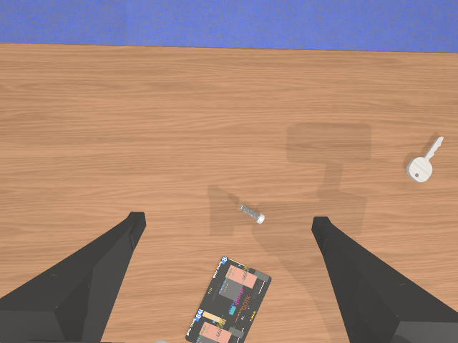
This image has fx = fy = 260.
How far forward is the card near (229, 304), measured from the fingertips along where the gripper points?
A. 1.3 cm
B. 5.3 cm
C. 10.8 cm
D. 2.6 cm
B. 5.3 cm
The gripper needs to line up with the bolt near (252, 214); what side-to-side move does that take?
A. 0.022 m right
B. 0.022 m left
A. 0.022 m right
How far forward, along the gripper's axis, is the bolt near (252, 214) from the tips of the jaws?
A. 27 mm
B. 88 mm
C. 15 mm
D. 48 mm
B. 88 mm
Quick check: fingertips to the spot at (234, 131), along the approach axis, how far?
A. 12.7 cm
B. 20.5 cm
A. 12.7 cm
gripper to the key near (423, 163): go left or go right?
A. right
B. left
A. right
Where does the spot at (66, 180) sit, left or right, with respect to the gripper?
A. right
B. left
B. left
